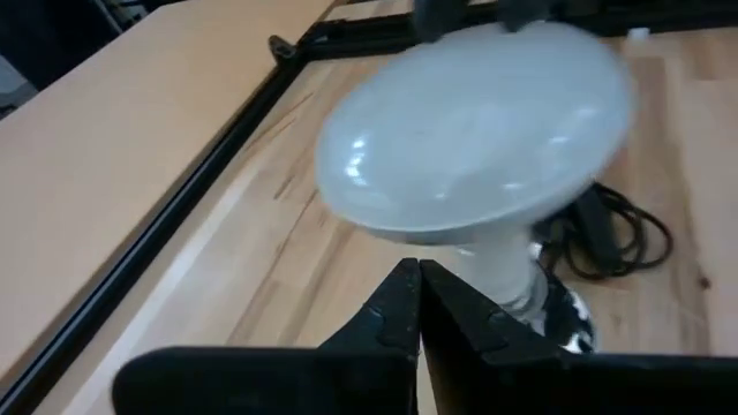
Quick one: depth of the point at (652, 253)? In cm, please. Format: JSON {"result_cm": 23.6}
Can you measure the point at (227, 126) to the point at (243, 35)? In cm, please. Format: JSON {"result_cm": 31.7}
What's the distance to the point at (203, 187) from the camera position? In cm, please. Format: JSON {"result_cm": 41.8}
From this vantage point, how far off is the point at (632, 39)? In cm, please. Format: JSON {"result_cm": 37.4}
